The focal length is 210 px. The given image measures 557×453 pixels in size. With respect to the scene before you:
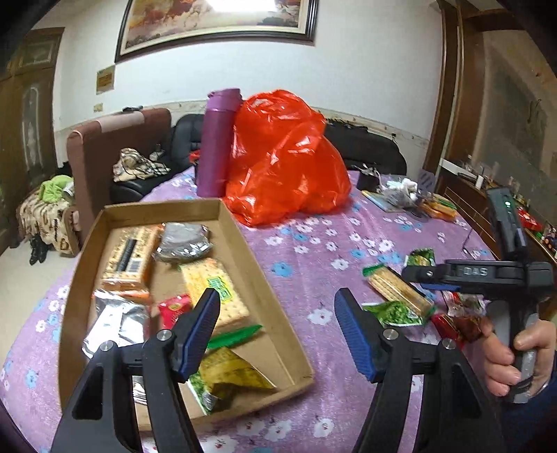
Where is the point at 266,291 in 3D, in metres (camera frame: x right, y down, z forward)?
(-0.011, 0.055, 0.202)

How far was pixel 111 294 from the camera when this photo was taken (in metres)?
0.155

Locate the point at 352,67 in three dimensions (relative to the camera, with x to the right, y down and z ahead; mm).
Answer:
(592, -1320, 1231)

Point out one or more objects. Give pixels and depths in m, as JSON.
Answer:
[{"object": "cracker pack", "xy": [231, 308], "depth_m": 0.186}, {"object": "purple flask", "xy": [217, 139], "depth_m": 0.362}, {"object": "red plastic bag", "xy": [285, 160], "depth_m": 0.332}, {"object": "cardboard tray", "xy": [274, 310], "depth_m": 0.185}]

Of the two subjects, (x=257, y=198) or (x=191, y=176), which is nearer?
(x=257, y=198)

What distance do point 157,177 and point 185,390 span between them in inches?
53.26

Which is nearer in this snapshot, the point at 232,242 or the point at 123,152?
the point at 232,242

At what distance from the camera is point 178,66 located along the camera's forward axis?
1.257 meters

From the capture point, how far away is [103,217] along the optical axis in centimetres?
24.6

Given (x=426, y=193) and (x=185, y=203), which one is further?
(x=426, y=193)

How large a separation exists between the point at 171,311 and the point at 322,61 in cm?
182.5

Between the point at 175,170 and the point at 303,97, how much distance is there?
1.119 m

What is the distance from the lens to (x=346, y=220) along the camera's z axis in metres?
0.393

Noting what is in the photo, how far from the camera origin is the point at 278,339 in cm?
17.6

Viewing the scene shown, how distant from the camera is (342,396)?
141 millimetres

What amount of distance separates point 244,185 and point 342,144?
1.326m

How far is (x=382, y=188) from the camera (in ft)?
1.922

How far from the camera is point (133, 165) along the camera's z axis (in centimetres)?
105.4
